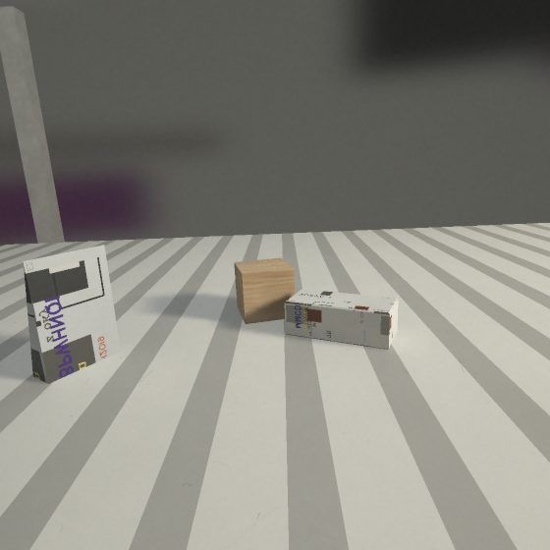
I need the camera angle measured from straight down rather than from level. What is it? 75 degrees.
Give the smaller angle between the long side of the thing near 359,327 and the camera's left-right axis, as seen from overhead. 25 degrees.
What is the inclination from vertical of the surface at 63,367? 0 degrees.
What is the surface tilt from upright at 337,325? 0 degrees.
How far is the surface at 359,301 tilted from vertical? 90 degrees.
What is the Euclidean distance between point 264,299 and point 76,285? 120 millimeters.
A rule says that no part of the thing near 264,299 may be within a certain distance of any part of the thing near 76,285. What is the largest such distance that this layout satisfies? 83 millimeters.
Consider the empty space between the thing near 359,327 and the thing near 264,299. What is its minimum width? 6 millimeters.
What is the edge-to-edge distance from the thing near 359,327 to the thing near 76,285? 104 millimeters.
